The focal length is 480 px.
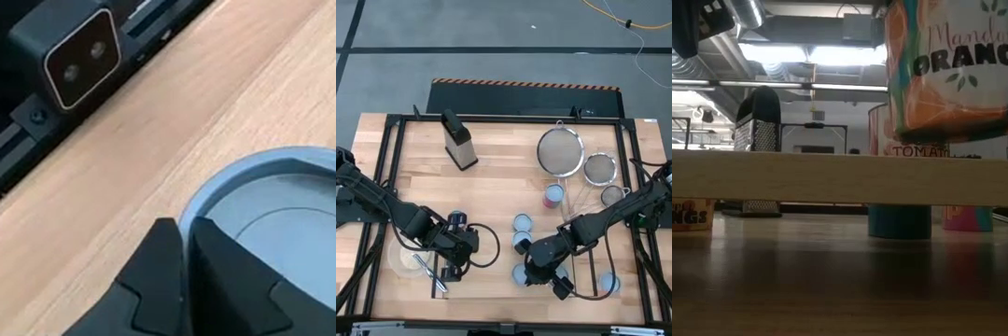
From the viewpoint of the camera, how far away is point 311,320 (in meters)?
0.06

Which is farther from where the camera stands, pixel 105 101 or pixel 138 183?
pixel 105 101

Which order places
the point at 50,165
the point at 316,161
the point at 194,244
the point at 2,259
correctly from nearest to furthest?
1. the point at 194,244
2. the point at 316,161
3. the point at 2,259
4. the point at 50,165

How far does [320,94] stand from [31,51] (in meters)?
0.13

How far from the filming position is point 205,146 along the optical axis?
0.20 meters

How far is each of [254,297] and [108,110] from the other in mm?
205

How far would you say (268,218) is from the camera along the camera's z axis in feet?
0.39

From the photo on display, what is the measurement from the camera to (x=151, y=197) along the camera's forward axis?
0.19m

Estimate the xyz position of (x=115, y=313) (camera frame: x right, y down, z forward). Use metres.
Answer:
(-0.007, 0.019, 0.063)

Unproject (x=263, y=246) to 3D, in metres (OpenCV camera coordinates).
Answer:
(0.023, 0.019, 0.115)

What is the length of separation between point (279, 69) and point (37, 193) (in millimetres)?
134

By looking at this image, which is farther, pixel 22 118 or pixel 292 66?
pixel 22 118

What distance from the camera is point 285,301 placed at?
0.07m

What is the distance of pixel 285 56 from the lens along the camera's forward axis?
0.21 m

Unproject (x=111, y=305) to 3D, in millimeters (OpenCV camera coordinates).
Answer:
(-8, 19, 64)

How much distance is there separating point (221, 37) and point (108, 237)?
153 mm

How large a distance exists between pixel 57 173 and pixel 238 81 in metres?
0.11

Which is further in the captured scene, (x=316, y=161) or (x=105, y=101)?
(x=105, y=101)

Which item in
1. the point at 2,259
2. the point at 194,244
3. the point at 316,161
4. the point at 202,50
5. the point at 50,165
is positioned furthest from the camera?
the point at 202,50

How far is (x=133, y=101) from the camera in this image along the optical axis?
0.868 ft

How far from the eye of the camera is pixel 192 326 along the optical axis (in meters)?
0.10

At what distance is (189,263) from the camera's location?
92 mm

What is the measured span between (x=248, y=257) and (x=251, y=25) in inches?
8.96
